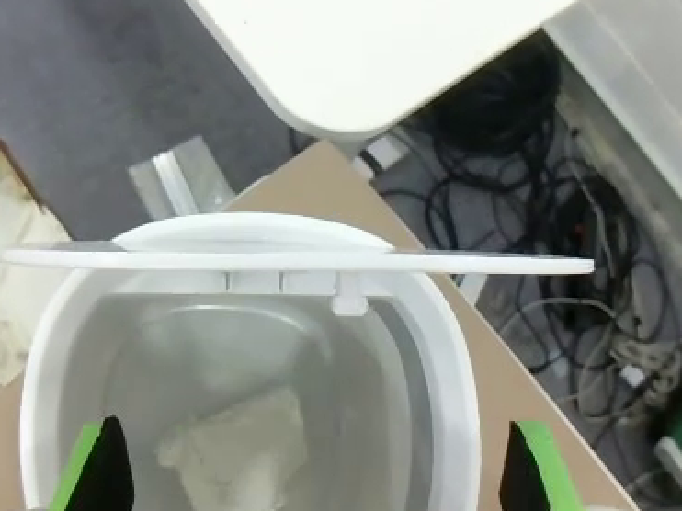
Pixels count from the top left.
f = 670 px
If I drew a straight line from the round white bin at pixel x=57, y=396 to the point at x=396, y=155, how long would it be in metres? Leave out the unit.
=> 1.19
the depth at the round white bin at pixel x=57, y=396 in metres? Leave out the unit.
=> 0.17
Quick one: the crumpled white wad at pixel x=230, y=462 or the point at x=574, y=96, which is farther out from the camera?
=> point at x=574, y=96
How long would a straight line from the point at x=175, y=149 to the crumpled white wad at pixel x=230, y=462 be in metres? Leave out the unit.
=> 1.01
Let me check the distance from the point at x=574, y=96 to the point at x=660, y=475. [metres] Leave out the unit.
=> 0.88
